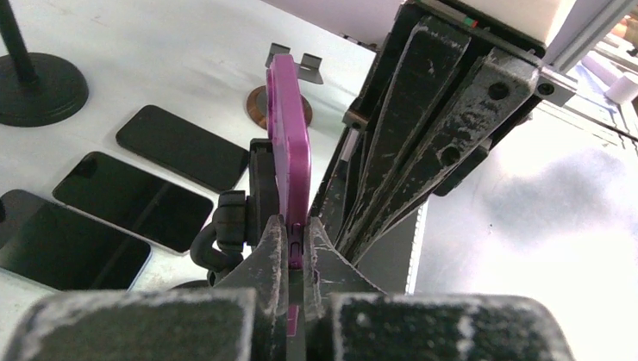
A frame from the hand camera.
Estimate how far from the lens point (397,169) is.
About 171 millimetres.
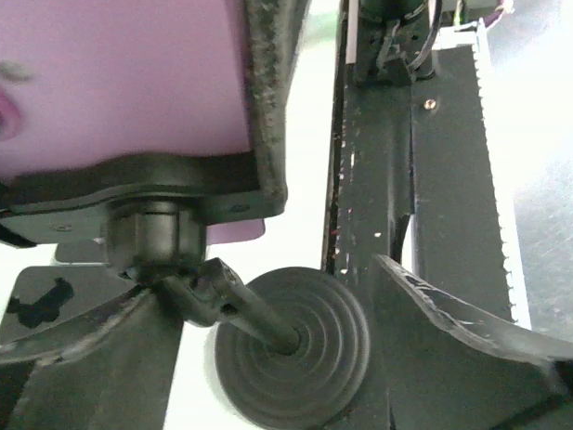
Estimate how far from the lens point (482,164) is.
About 313 millimetres.
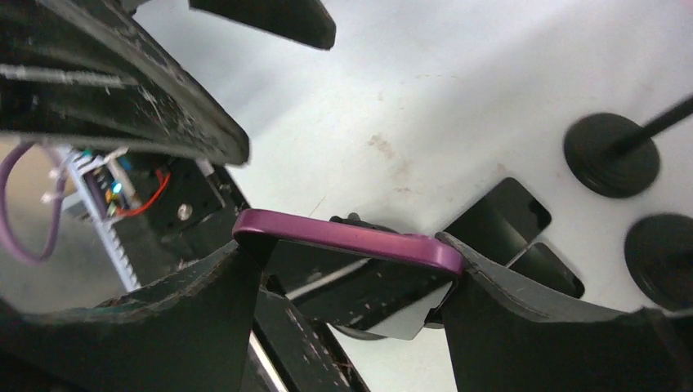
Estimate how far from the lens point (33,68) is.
About 99 millimetres.
